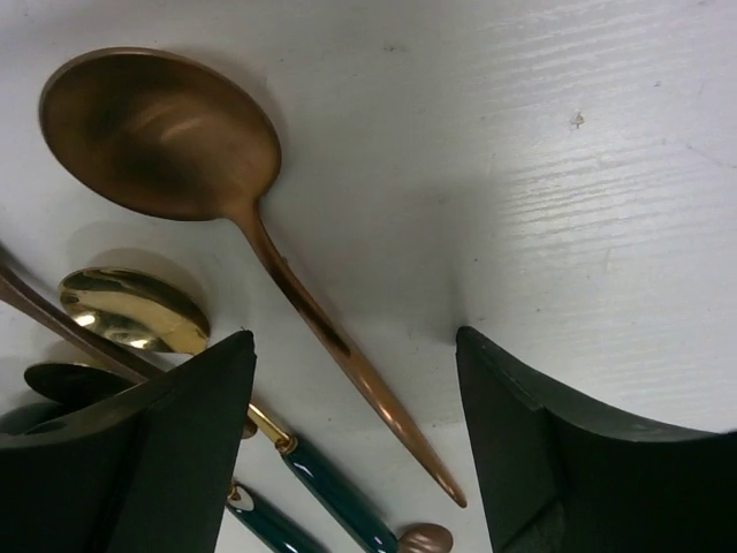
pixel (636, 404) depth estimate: 0.164 m
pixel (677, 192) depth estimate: 0.118 m
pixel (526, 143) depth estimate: 0.113 m
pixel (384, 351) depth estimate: 0.156 m
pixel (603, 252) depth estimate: 0.129 m
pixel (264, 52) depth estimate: 0.105 m
